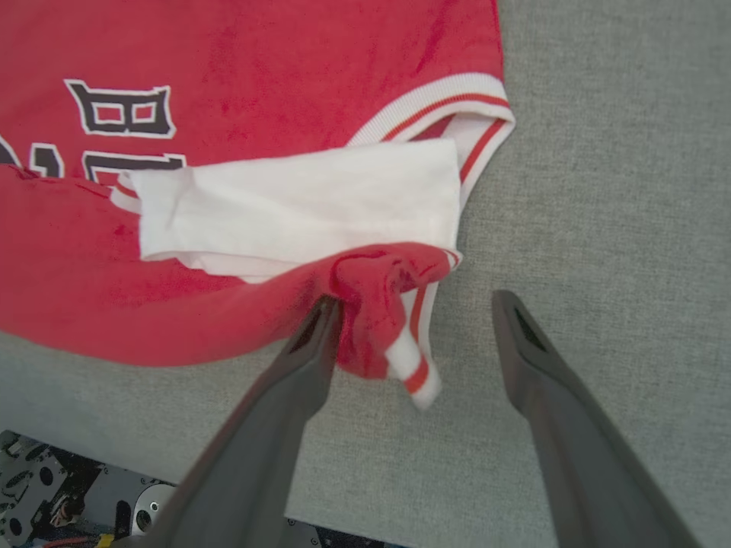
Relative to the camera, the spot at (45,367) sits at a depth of 213 millimetres.
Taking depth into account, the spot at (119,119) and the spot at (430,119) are 149 millimetres apart.
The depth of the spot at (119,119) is 184 millimetres.
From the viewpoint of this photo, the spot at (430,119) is 138 millimetres away.
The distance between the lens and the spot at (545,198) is 140 millimetres.
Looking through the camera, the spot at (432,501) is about 163 millimetres away.
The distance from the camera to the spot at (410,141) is 134 millimetres.
